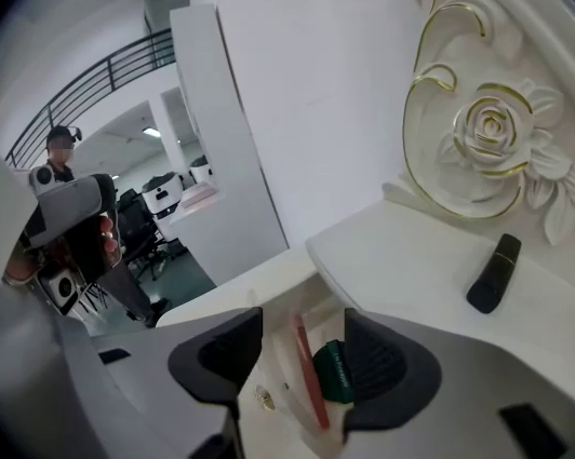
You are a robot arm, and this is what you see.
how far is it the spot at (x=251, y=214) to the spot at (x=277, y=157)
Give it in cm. 48.0cm
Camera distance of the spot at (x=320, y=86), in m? 0.253m
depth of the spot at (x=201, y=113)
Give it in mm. 704mm
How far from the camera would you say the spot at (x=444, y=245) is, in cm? 10.8cm
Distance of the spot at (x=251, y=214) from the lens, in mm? 1031mm
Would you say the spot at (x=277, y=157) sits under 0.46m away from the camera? no
